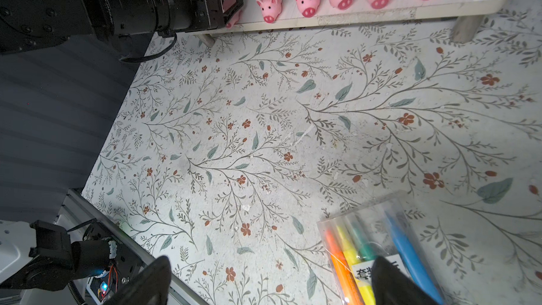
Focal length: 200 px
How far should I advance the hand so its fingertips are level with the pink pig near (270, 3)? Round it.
About 29 cm along the axis.
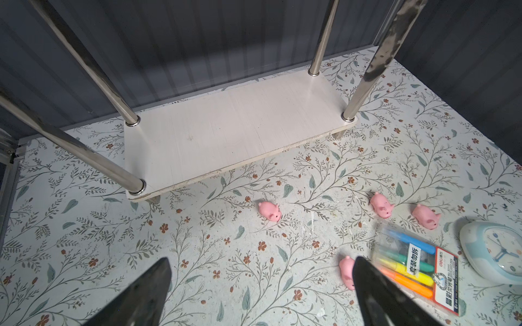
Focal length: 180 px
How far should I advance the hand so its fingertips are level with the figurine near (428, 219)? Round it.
About 21 cm along the axis.
